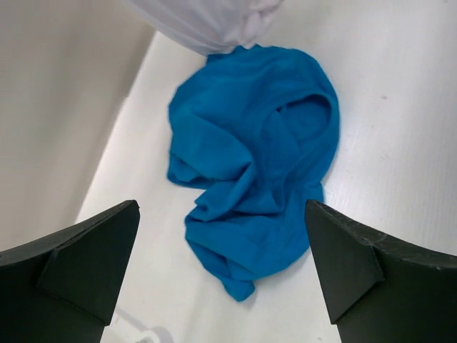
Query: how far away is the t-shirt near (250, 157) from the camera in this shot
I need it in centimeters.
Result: roughly 37 centimeters
